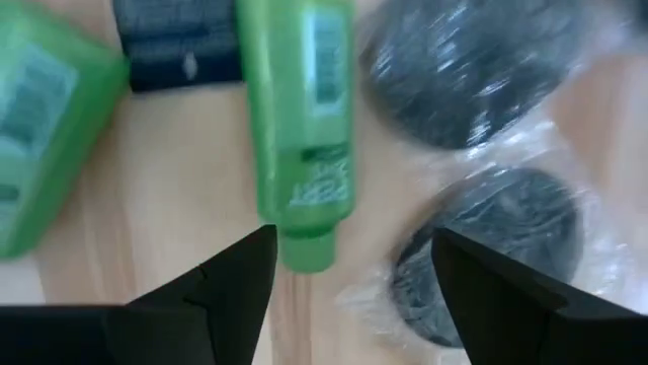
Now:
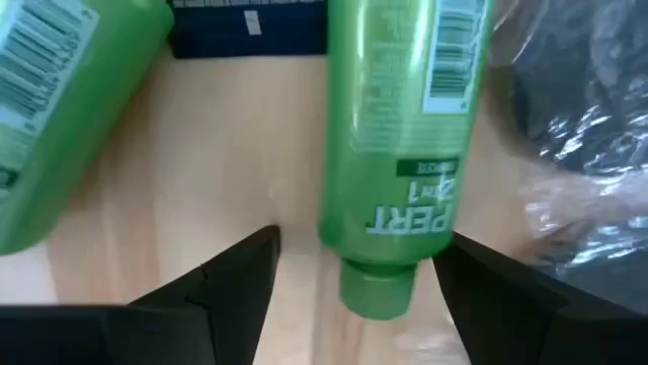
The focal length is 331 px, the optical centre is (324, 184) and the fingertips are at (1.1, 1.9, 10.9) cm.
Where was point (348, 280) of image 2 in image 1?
[285, 245]
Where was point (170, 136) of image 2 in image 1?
[135, 155]
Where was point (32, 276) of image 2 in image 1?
[26, 279]
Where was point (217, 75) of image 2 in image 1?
[166, 108]
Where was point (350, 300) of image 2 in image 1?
[289, 261]
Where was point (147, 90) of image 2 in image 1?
[113, 122]
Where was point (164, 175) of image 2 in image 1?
[132, 186]
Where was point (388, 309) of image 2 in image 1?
[318, 263]
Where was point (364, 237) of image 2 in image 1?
[288, 209]
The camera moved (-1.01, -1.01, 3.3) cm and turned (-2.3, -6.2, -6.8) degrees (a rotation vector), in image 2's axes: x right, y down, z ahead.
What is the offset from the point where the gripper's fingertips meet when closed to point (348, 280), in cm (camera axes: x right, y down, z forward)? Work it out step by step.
Same point in image 1: (285, 245)
Lens distortion: small
With the camera's turn undone = (285, 245) rotated by (2.3, 6.2, 6.8) degrees = (315, 228)
Shift in y = 228 - 280 = -52 px
Pixels from centre = 228 - 184 = 44 px
Depth = (focal length * move down - pixels from centre * move ahead) / shift = (331 * (-1.01) - 44 * 3.3) / (-52) = (-334.31 - 145.2) / (-52) = -479.51 / (-52) = 9.2 cm
Right of the camera = (x - centre x) * depth / focal length = (348 - 324) * 9.2 / 331 = 0.7 cm
Down from the camera = (y - centre y) * depth / focal length = (280 - 184) * 9.2 / 331 = 2.7 cm
Offset = (right, down, depth) - fingertips = (0.7, 2.7, 9.2) - (1.1, 1.9, 10.9) = (-0.4, 0.8, -1.7) cm
Between the fingers? yes
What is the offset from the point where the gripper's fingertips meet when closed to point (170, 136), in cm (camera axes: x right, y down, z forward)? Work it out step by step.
Same point in image 1: (135, 155)
Lens distortion: small
With the camera's turn undone = (135, 155) rotated by (2.3, 6.2, 6.8) degrees = (184, 124)
Shift in x = 184 - 170 = 14 px
Pixels from centre = 184 - 324 = -140 px
Depth = (focal length * move right - pixels from centre * move ahead) / shift = (331 * (-1.01) - (-140) * 3.3) / 14 = (-334.31 - (-462)) / 14 = 127.69 / 14 = 9.1 cm
Right of the camera = (x - centre x) * depth / focal length = (170 - 324) * 9.1 / 331 = -4.2 cm
Down from the camera = (y - centre y) * depth / focal length = (136 - 184) * 9.1 / 331 = -1.3 cm
Offset = (right, down, depth) - fingertips = (-4.2, -1.3, 9.1) - (1.1, 1.9, 10.9) = (-5.3, -3.2, -1.8) cm
Between the fingers? no
